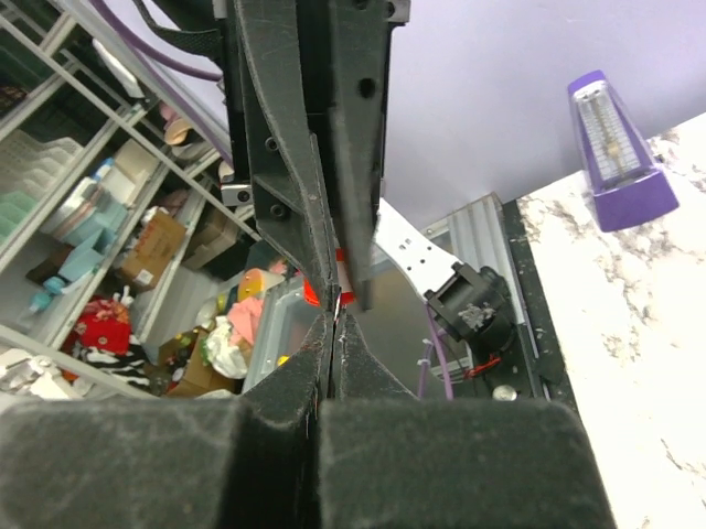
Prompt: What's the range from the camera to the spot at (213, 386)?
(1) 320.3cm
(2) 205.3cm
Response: (2)

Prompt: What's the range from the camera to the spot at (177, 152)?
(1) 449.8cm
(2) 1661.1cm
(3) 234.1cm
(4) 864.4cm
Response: (3)

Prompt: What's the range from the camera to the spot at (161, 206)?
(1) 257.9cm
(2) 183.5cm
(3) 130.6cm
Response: (1)

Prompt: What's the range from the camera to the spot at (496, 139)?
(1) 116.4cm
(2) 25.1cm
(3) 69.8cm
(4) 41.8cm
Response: (3)

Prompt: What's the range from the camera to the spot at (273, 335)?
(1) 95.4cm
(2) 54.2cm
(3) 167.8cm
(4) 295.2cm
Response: (1)

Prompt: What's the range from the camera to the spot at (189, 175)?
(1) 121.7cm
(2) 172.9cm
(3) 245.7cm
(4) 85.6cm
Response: (3)

